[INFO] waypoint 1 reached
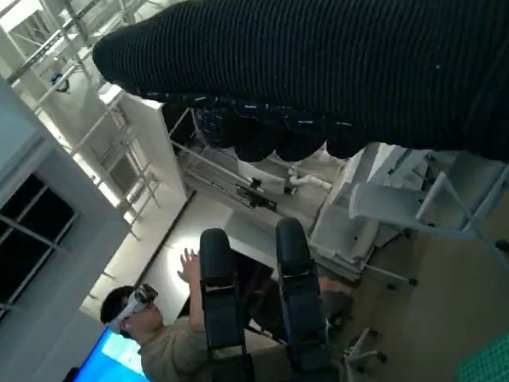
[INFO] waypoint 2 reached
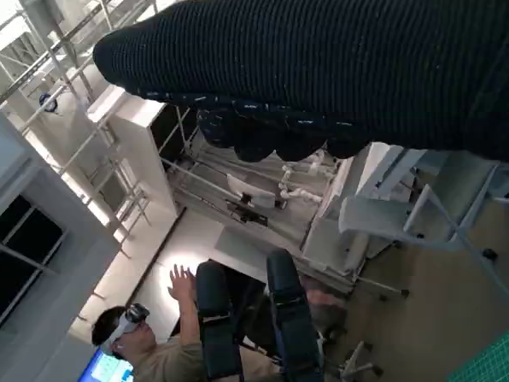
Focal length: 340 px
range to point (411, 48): 6.8 cm
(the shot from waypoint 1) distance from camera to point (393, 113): 7.0 cm
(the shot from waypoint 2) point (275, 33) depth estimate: 7.7 cm
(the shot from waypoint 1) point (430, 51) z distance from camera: 6.3 cm
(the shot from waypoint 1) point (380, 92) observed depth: 6.9 cm
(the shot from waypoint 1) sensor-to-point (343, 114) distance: 7.4 cm
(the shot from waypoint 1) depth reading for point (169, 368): 106.9 cm
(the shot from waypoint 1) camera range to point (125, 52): 8.5 cm
